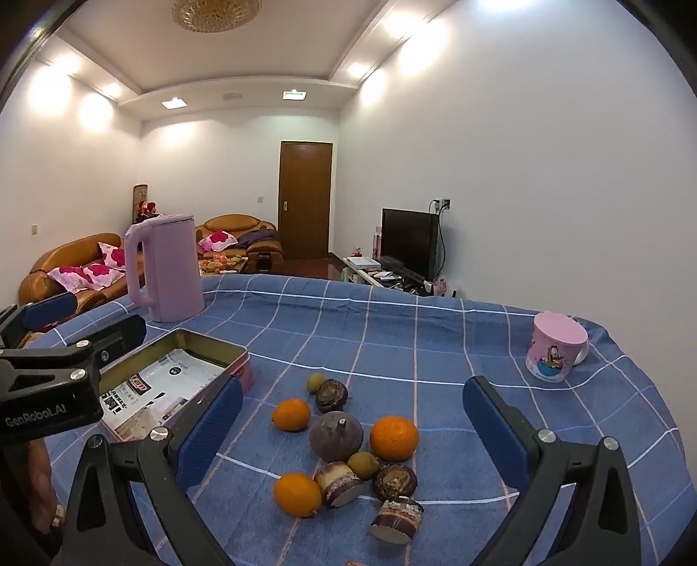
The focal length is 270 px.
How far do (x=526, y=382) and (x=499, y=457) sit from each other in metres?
0.344

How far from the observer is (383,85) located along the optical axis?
2.228 m

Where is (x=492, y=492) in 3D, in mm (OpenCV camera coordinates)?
(127, 173, 168)

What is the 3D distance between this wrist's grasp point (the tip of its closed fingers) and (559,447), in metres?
0.098

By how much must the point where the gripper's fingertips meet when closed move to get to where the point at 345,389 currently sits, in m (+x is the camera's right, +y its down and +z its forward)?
(-0.008, 0.065, 0.161)

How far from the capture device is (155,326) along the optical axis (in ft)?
1.420

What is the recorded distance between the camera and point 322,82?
277.1 cm

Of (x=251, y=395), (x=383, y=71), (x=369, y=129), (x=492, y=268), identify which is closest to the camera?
(x=251, y=395)

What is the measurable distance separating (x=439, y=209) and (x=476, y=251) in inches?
17.65

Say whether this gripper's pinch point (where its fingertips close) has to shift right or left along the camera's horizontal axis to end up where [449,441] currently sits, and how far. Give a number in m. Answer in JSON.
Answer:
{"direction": "right", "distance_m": 0.101}

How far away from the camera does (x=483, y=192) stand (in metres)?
1.282

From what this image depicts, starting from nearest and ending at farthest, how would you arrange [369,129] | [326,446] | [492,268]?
[326,446] < [492,268] < [369,129]

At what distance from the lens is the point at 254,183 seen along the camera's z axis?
150.44 inches

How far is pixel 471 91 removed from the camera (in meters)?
1.155

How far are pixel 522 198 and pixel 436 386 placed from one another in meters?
1.161

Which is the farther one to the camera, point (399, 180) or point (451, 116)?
point (399, 180)

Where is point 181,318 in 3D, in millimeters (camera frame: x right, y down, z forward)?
(-355, 38, 477)

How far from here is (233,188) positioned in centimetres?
372.1

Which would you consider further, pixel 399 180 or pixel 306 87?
pixel 306 87

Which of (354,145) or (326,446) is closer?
(326,446)

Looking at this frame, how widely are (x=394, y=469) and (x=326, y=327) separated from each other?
1.018 feet

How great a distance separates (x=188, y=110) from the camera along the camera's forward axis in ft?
9.717

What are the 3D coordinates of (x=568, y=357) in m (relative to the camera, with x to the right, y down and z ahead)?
(0.325, 0.086, 0.297)

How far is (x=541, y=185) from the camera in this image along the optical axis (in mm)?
904

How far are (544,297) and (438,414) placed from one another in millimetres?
1042

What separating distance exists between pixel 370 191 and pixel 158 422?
2.961m

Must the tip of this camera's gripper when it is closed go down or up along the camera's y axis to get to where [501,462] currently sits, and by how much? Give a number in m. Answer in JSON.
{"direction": "down", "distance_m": 0.017}
